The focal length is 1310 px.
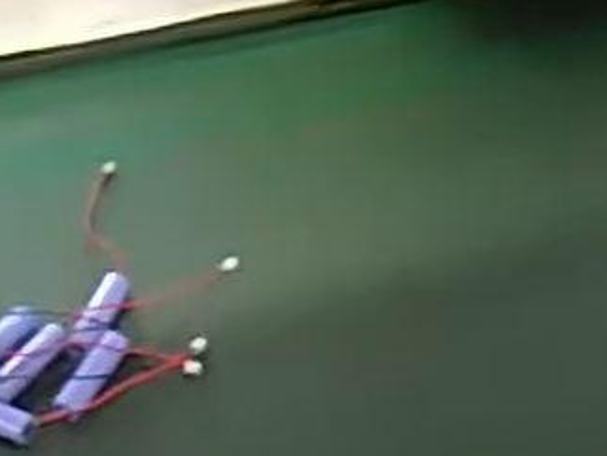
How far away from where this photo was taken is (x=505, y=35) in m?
0.92

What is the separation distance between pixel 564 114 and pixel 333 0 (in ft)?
0.67

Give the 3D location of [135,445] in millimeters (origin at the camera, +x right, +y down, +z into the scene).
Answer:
(-80, 104, 621)

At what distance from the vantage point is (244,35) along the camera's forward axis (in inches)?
33.57

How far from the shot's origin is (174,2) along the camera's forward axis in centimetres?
86.6

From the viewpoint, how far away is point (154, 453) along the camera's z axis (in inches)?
24.66

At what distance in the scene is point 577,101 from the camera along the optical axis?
3.122 feet

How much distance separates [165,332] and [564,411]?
455mm

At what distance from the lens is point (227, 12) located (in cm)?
86.5

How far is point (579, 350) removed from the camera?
100.7cm

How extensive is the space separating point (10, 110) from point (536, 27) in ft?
1.21

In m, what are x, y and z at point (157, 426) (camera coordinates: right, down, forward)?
(-0.070, 0.096, 0.628)

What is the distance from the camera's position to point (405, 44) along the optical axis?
0.90 meters

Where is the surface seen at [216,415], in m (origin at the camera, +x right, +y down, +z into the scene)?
(-0.044, 0.094, 0.656)

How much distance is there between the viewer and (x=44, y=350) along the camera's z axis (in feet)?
2.09
